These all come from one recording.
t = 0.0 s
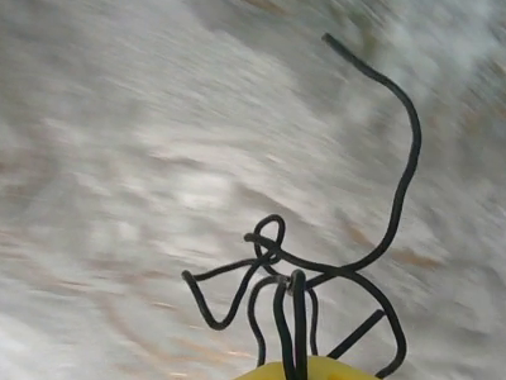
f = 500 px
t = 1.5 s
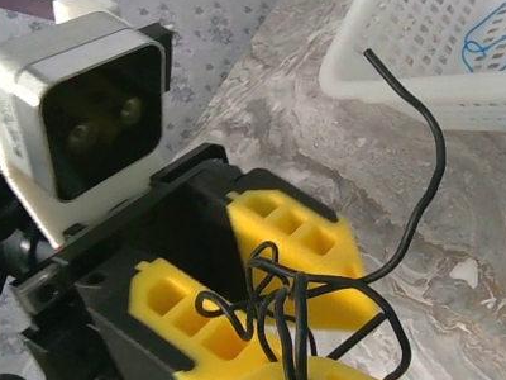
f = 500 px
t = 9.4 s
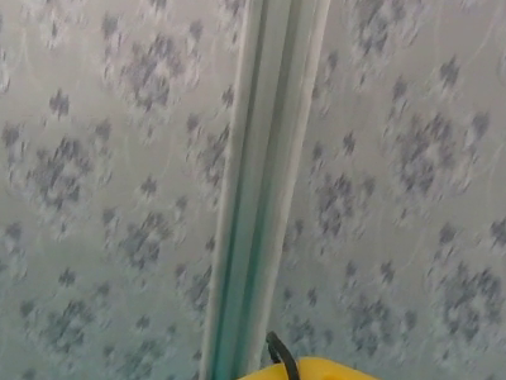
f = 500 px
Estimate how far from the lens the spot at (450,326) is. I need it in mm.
Maybe 276mm.
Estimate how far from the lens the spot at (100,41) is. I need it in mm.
I'd say 299mm.
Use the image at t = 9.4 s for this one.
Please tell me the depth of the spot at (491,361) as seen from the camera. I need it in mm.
Roughly 257mm.
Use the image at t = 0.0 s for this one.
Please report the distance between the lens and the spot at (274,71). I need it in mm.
The depth is 194mm.
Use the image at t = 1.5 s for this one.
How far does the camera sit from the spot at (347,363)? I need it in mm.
It's roughly 347mm from the lens.
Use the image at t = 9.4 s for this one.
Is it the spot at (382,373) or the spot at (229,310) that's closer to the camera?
It's the spot at (382,373).
